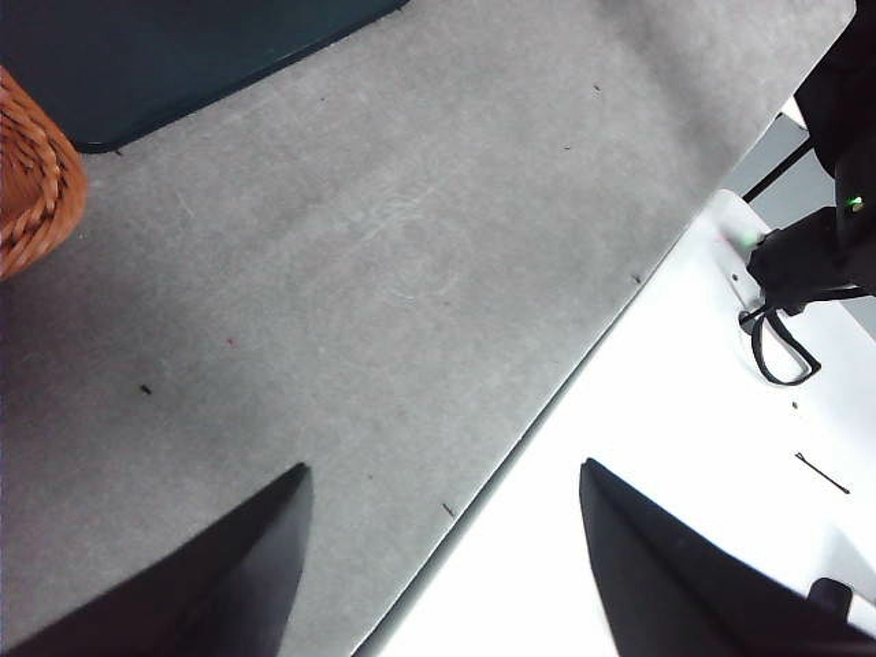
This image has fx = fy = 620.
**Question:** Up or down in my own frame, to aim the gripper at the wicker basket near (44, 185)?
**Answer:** up

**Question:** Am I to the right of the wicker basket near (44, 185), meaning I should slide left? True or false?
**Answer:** true

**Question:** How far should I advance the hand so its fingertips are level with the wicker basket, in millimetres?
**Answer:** 134mm

